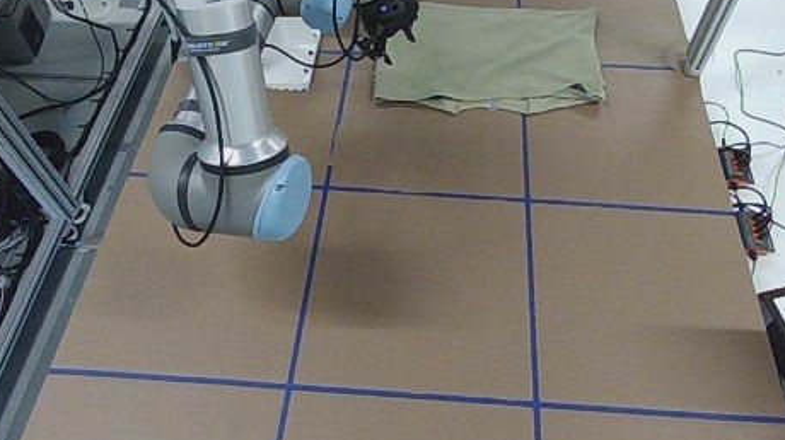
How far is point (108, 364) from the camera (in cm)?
104.0
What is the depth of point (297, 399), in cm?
100.5
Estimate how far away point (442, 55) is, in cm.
145.4
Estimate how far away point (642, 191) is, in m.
1.254
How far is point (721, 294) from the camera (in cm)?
111.6
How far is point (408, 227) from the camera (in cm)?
119.4
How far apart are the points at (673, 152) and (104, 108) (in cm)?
200.4
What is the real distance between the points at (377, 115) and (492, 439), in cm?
70.7
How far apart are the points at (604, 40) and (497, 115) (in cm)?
37.6
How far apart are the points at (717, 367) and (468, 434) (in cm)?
42.9
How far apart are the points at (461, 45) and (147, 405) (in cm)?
99.9
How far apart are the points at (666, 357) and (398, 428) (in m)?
0.460
